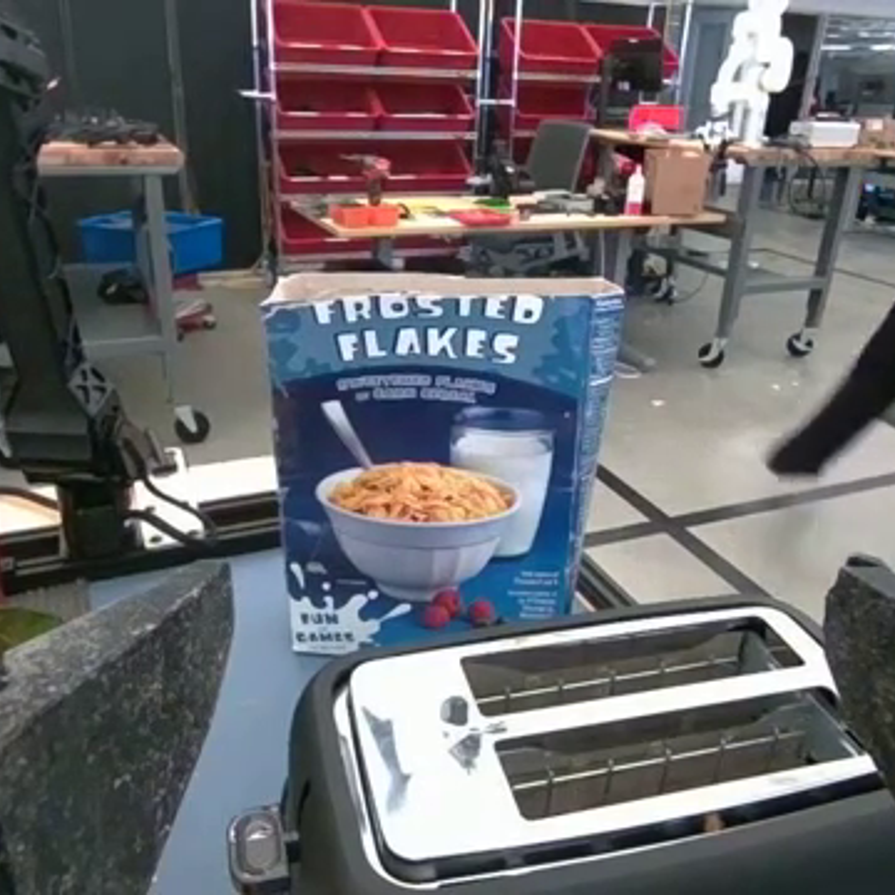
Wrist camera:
Does the bowl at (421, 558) appear on the left or right relative to the tool tip?
Answer: From what I can see, left.
I need to center on the box at (443, 364). Shift left or right?
Answer: Left, no doubt.
How far forward until the jaws are level with the box at (443, 364)? [cm] No need to be exact.
Answer: About 37 cm.
